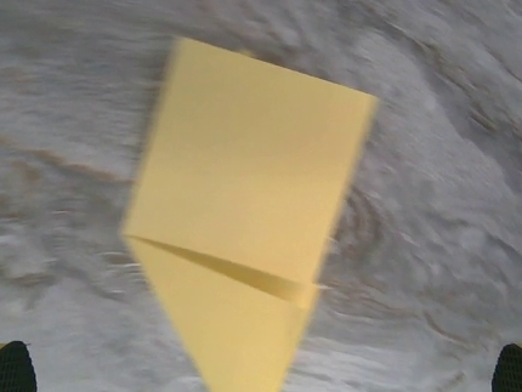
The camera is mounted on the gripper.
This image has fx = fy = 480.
The paper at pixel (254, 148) sits 5.9 in from the gripper's fingertips.
